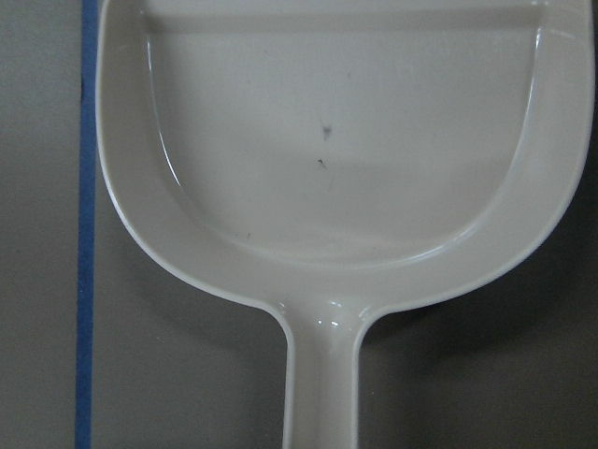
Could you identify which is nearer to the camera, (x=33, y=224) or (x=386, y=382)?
(x=386, y=382)

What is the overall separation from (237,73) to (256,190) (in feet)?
0.210

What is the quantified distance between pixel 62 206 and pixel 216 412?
147 millimetres

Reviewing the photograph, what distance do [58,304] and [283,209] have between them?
14.4 cm

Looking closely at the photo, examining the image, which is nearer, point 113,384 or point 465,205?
point 465,205

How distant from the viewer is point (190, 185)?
23.9 centimetres

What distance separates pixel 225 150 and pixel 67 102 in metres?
0.101

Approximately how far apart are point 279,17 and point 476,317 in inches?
7.48

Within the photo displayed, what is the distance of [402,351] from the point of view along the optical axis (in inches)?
9.10

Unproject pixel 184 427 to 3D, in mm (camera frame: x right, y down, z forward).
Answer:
(-64, 112, 243)

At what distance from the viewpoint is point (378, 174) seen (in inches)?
8.95

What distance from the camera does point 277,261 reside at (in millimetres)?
233

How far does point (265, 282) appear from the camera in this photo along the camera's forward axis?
22.7 centimetres

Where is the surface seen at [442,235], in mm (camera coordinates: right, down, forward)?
(74, 4, 226)

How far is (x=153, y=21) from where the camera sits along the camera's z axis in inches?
9.46

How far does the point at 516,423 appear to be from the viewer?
0.225 meters

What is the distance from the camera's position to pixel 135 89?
9.43 inches

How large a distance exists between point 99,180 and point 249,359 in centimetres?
13.3

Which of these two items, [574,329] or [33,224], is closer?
[574,329]

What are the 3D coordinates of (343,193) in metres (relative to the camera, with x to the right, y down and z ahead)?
(0.023, -0.018, 0.229)

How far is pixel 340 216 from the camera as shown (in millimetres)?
229
